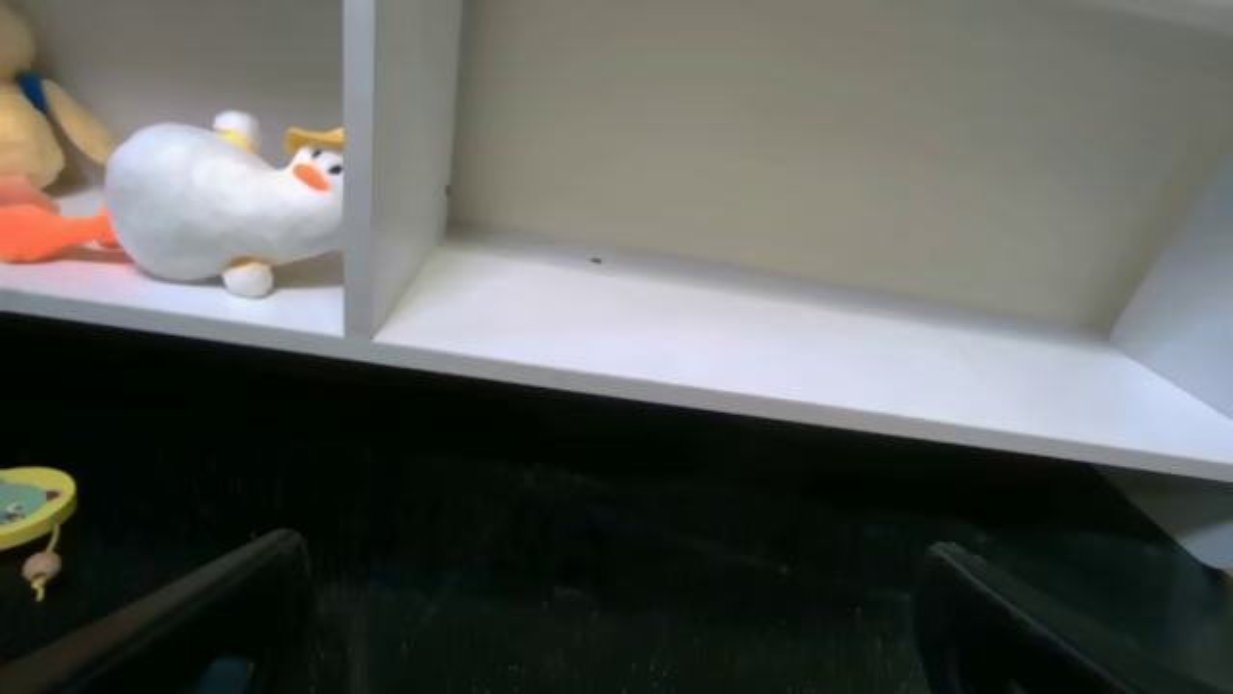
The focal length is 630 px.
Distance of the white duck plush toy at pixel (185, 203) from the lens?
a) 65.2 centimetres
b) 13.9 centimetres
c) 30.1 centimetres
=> c)
